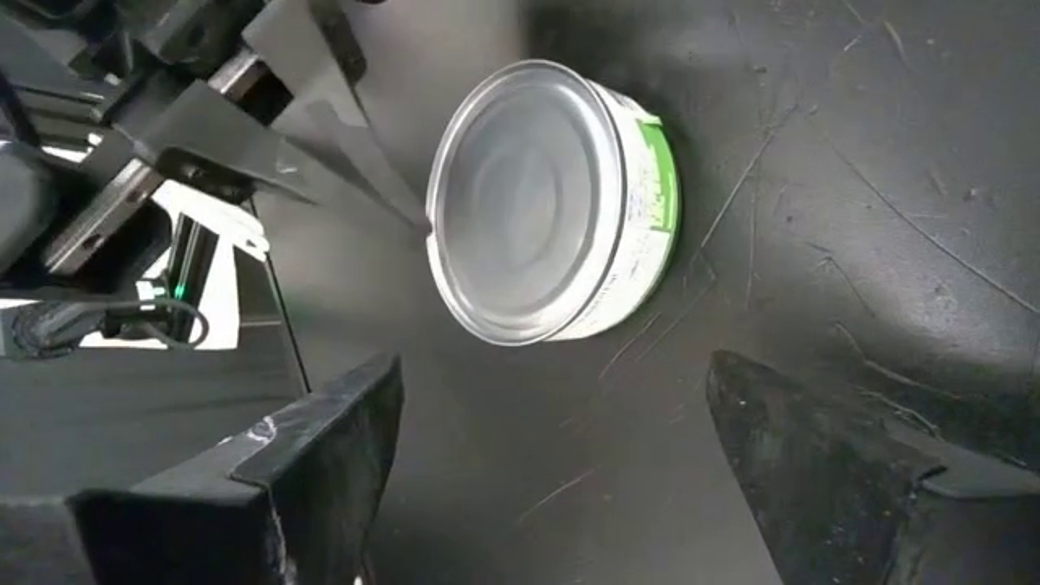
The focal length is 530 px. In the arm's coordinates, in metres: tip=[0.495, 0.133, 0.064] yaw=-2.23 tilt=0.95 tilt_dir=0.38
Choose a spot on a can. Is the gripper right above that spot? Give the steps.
Can: pixel (554, 189)
Spot straight below the gripper: (724, 365)
Offset right in the picture ≈ -0.025 m
Offset up in the picture ≈ 0.048 m
Picture right, in the arm's axes = (cos(yaw), sin(yaw)) = (cos(-2.23), sin(-2.23)) = (-0.612, -0.790)
Picture up, in the arm's axes = (-sin(yaw), cos(yaw)) = (0.790, -0.612)
Move = offset right * picture right + offset up * picture up = -0.025 * (-0.612, -0.790) + 0.048 * (0.790, -0.612) = (0.053, -0.010) m
Goal = tip + move = (0.495, 0.133) + (0.053, -0.010) = (0.548, 0.123) m
Distance to move = sqrt(0.053^2 + (-0.010)^2) = 0.054 m
Lined up (within 0.02 m)? 0.054 >= 0.02, so no
